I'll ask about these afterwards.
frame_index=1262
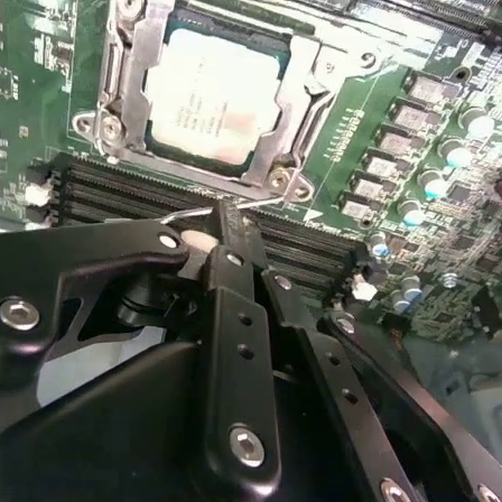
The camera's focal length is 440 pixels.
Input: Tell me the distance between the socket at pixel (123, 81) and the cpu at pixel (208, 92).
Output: about 32 millimeters
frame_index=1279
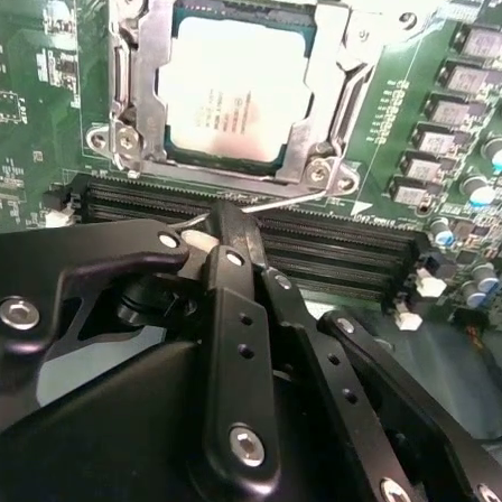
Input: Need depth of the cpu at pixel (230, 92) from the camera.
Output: about 144 millimeters
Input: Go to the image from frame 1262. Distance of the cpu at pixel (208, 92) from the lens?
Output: about 160 millimeters
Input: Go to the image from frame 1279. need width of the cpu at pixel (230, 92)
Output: about 49 millimeters
